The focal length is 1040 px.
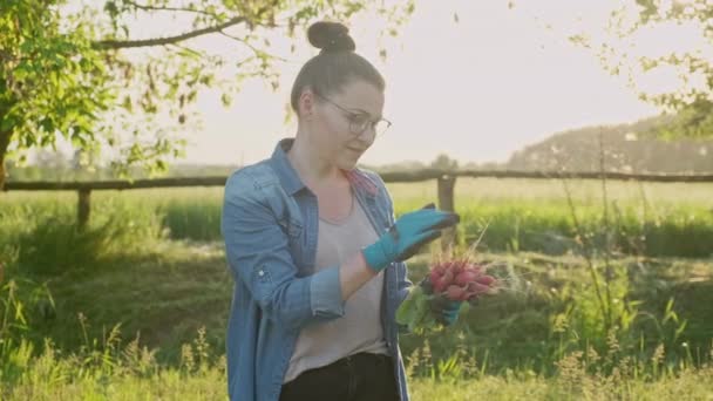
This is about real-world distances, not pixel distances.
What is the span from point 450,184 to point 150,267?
306 cm

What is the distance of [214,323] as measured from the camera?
28.4ft

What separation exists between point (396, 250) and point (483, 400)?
315 cm

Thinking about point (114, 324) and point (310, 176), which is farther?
point (114, 324)

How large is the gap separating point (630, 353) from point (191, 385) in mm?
3265

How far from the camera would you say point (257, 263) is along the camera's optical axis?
104 inches

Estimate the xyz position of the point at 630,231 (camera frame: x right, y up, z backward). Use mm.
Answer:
(2840, -322, -10766)

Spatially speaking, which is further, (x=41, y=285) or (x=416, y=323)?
(x=41, y=285)

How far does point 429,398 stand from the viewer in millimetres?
5523

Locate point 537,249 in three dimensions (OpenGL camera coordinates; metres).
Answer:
(1.95, -0.52, -11.15)

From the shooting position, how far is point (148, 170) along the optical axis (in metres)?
9.54

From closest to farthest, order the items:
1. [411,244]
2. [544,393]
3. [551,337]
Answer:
[411,244] → [544,393] → [551,337]

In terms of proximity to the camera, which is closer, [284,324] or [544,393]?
[284,324]

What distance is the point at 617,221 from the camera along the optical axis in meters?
9.23

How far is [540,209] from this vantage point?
1290cm

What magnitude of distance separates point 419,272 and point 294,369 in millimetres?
6462

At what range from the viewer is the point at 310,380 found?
8.90 ft

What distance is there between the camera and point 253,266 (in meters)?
2.64

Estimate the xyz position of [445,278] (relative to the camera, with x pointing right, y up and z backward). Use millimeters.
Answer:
(243, -214, -2850)

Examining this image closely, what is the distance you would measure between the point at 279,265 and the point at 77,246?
25.9 feet

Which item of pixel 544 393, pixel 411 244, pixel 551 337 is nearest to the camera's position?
pixel 411 244

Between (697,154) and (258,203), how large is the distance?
109 feet

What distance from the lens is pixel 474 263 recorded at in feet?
9.81
